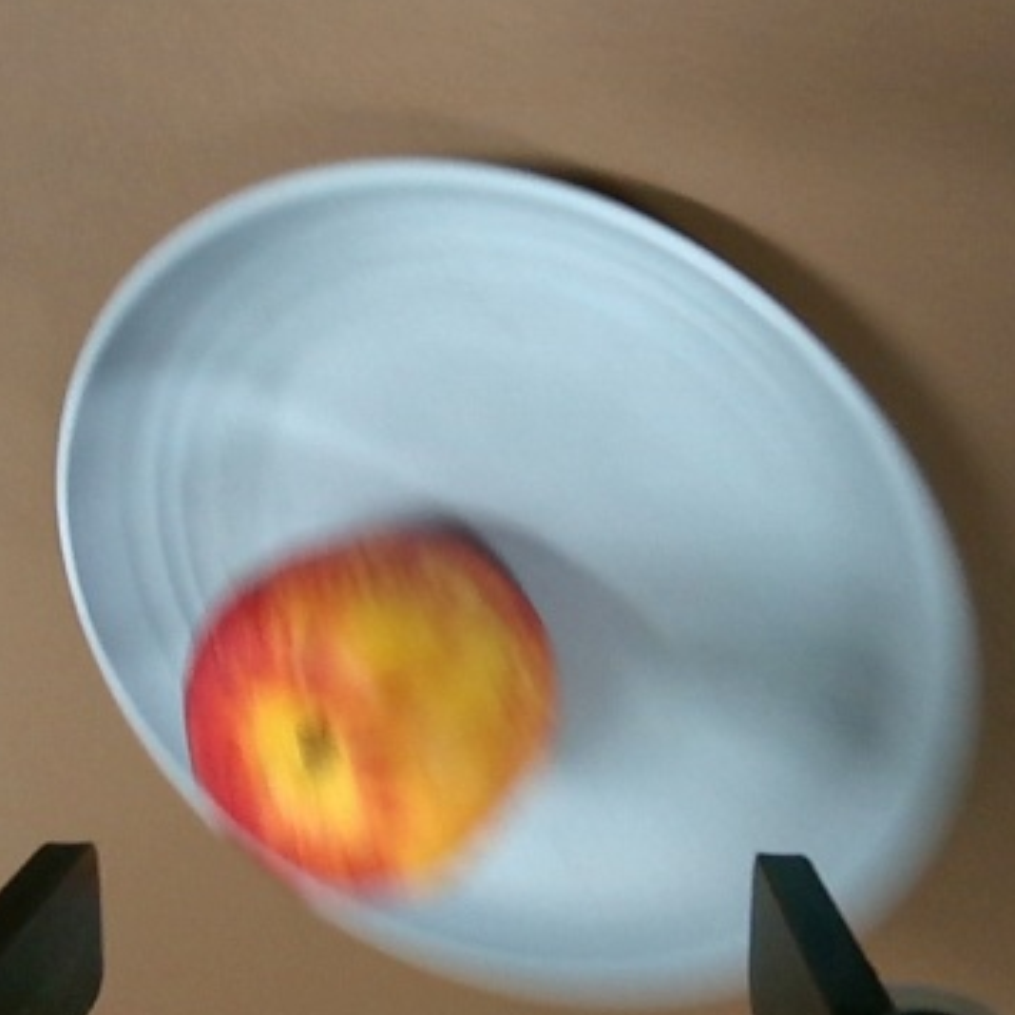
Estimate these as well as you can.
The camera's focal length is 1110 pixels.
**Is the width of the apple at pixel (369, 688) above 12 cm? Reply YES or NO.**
NO

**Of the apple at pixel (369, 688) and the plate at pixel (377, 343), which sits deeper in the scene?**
the plate

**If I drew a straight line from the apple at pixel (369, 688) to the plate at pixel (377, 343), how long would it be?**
7.5 cm

